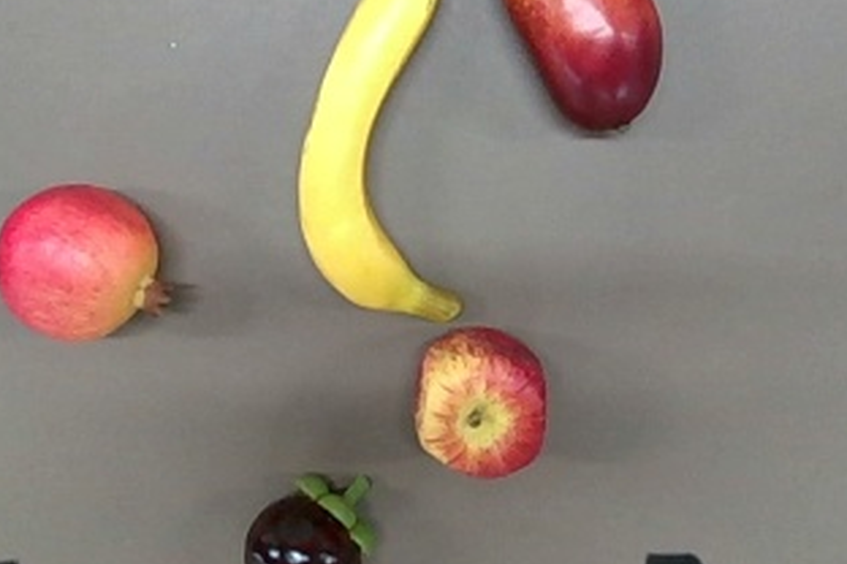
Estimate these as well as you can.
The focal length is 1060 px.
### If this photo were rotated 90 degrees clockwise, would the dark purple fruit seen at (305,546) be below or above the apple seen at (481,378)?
above

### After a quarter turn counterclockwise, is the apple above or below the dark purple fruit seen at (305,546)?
above

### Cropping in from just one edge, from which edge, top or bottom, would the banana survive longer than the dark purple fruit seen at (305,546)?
bottom

